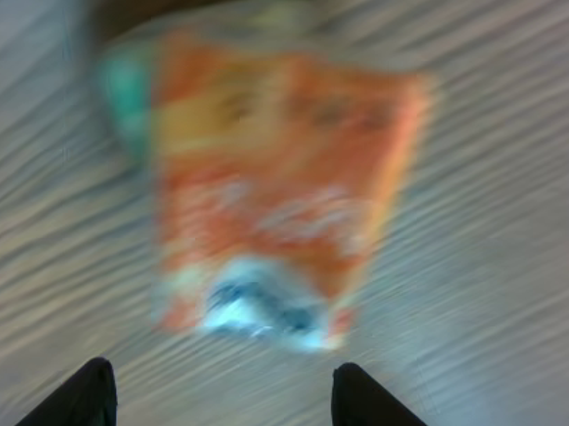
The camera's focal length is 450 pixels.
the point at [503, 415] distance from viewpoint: 26.1 cm
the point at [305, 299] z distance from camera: 11.0 cm
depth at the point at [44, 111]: 12.8 cm
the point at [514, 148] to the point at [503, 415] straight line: 17.0 cm
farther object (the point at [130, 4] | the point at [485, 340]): the point at [485, 340]
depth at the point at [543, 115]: 16.2 cm
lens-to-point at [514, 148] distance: 16.7 cm
